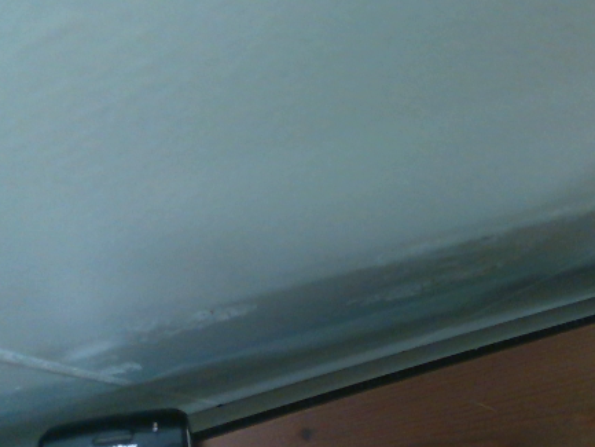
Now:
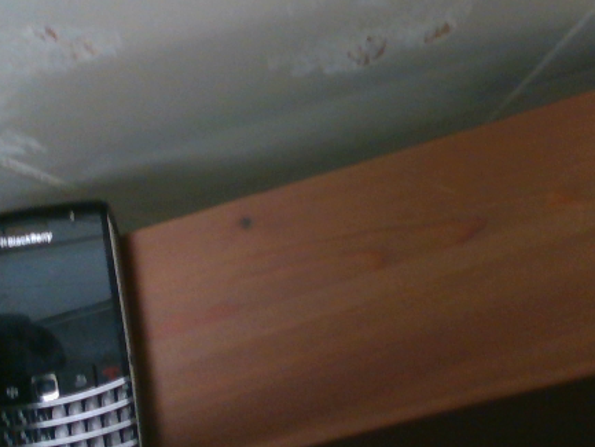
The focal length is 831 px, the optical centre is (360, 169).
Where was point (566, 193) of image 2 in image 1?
[592, 414]
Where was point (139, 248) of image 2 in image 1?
out of view
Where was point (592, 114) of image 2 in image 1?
out of view
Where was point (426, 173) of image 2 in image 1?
[468, 392]
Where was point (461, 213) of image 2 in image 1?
[499, 431]
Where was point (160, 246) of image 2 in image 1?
out of view
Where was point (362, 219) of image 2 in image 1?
[410, 433]
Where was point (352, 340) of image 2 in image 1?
out of view
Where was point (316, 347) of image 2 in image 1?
out of view
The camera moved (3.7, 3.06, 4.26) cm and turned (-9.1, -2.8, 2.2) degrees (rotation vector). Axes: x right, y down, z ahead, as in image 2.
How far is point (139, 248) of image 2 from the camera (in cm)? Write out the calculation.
Same point in image 1: out of view, so can't triangulate
Depth ≈ 28.6 cm
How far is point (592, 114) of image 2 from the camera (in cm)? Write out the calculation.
Same point in image 1: out of view, so can't triangulate
Depth ≈ 29.3 cm
